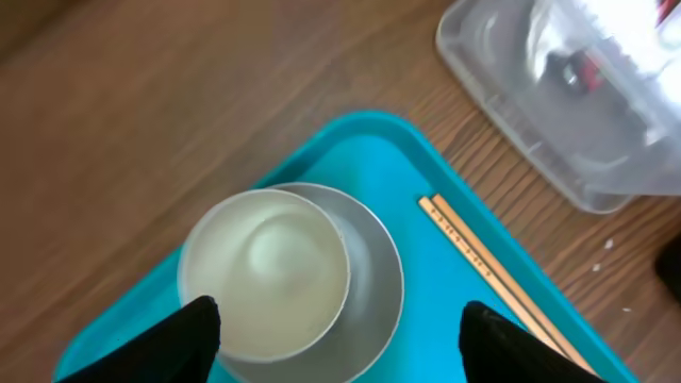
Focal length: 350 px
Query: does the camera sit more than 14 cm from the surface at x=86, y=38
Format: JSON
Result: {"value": true}
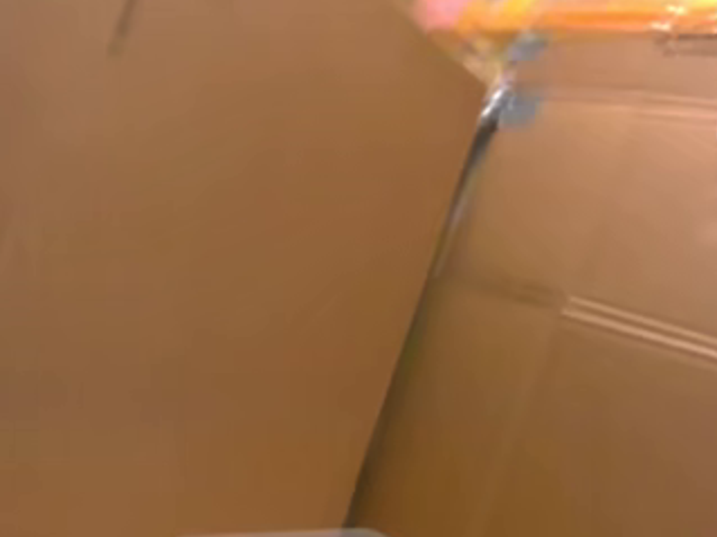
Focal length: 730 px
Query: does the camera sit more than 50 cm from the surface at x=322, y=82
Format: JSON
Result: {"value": true}
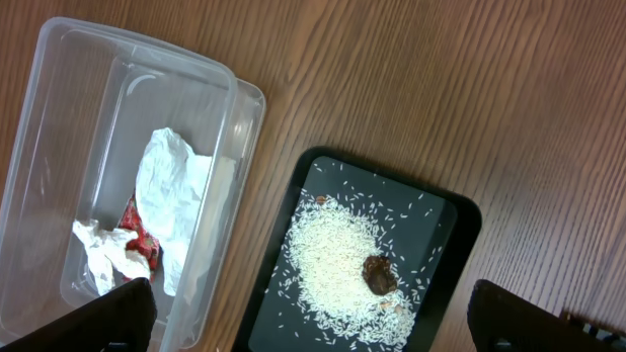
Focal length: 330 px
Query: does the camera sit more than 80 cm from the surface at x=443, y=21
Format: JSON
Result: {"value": false}
